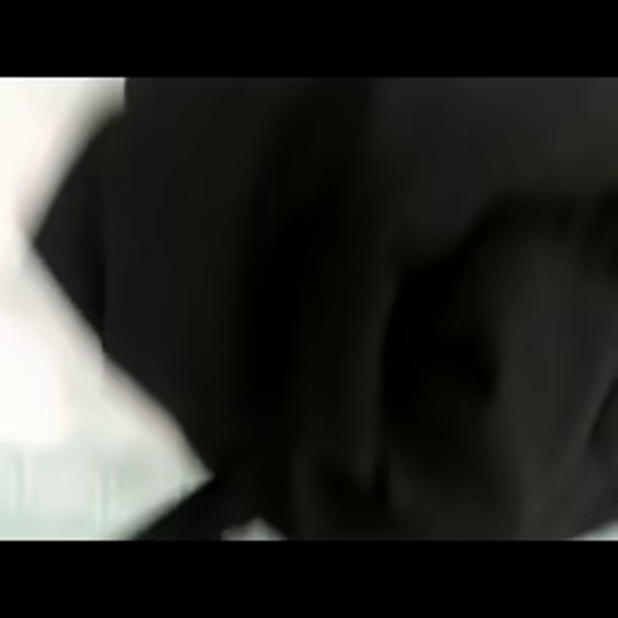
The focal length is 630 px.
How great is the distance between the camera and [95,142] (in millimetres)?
269

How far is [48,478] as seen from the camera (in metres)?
0.280

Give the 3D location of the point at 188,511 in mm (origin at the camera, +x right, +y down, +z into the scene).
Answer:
(-18, 39, 145)

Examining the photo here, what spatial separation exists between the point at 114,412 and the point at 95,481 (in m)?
0.033

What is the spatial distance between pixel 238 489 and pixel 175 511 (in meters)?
0.021

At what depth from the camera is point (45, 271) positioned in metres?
0.271

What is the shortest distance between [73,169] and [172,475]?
0.144m

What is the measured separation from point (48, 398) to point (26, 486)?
40mm

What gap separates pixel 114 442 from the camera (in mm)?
288

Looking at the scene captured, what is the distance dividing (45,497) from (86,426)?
0.118 ft

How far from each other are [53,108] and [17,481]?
0.160 meters

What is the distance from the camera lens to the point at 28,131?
0.263m

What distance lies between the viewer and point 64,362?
27.7cm

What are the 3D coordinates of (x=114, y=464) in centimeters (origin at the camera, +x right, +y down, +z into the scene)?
(-7.0, 5.6, 28.8)

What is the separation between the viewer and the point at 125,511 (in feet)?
0.957

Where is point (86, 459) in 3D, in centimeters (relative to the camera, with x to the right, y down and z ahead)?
(-8.2, 5.2, 28.5)

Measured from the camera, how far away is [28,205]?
26.6 centimetres

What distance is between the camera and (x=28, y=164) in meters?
0.264
